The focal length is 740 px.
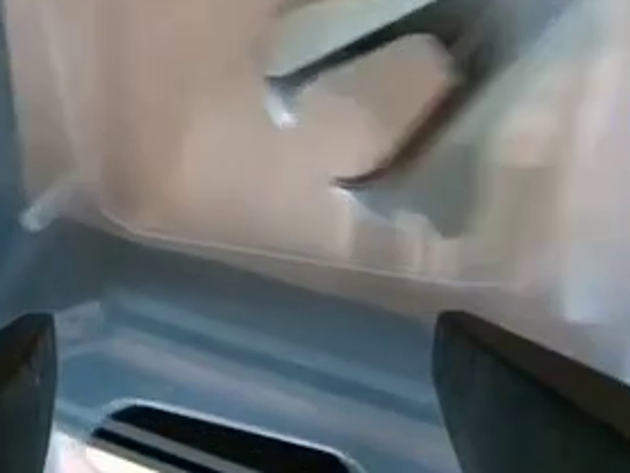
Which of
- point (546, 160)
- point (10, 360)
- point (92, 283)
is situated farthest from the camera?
point (92, 283)

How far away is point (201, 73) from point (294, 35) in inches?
0.99

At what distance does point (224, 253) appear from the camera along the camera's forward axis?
0.648 feet

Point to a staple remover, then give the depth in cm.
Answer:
(496, 19), 13.3 cm

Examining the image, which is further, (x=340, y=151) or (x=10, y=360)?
(x=340, y=151)

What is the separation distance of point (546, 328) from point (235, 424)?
0.267 feet

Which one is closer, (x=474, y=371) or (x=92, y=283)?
(x=474, y=371)

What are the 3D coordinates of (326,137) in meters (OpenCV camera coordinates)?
(0.002, -0.022, 0.169)

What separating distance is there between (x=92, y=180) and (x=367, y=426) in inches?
3.82

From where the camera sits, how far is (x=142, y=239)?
200 mm

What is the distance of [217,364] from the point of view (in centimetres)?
19.9

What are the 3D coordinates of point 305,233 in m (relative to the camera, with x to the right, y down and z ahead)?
(-0.003, -0.001, 0.186)

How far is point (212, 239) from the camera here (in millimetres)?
196

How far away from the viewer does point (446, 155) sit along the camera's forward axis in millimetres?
165

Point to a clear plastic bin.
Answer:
(196,101)

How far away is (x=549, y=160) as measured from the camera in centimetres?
16.2

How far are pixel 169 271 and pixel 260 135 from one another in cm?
5.2

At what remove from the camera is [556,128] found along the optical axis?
0.157m

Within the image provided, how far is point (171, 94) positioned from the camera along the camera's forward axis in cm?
17.3
